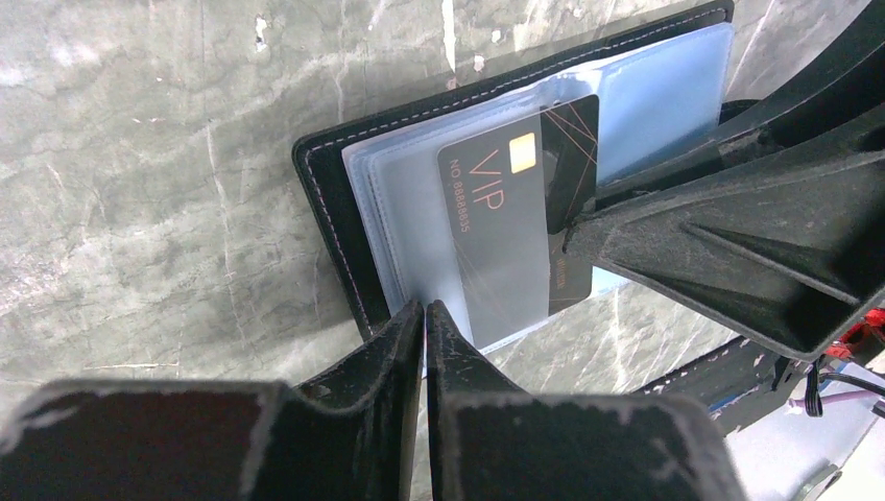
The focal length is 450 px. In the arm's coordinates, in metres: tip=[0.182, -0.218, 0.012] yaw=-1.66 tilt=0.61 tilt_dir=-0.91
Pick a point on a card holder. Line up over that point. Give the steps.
Card holder: at (317, 159)
Spot straight below the gripper: (411, 291)
Offset right in the image ≈ -0.028 m
Offset up in the image ≈ 0.052 m
Image right, in the arm's axes = (cos(yaw), sin(yaw)) = (cos(-1.66), sin(-1.66)) = (-0.089, -0.996)
Image up, in the arm's axes = (-sin(yaw), cos(yaw)) = (0.996, -0.089)
Move = offset right · image right + offset up · image up = -0.028 · (-0.089, -0.996) + 0.052 · (0.996, -0.089) = (0.054, 0.023) m
Goal = tip + move = (0.182, -0.218) + (0.054, 0.023) = (0.236, -0.195) m
Length of the move = √(0.054² + 0.023²) = 0.059 m
Lined up before the move (within 0.02 m)? 0.059 ≥ 0.02, so no
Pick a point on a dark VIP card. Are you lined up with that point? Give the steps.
Dark VIP card: at (518, 172)
Spot straight below the gripper: (411, 291)
Offset right in the image ≈ 0.030 m
Offset up in the image ≈ 0.042 m
Image right, in the arm's axes = (cos(yaw), sin(yaw)) = (cos(-1.66), sin(-1.66)) = (-0.089, -0.996)
Image up, in the arm's axes = (-sin(yaw), cos(yaw)) = (0.996, -0.089)
Move = offset right · image right + offset up · image up = 0.030 · (-0.089, -0.996) + 0.042 · (0.996, -0.089) = (0.039, -0.034) m
Goal = tip + move = (0.182, -0.218) + (0.039, -0.034) = (0.221, -0.252) m
Length of the move = √(0.039² + (-0.034)²) = 0.052 m
Lined up (within 0.02 m)? 0.052 ≥ 0.02, so no
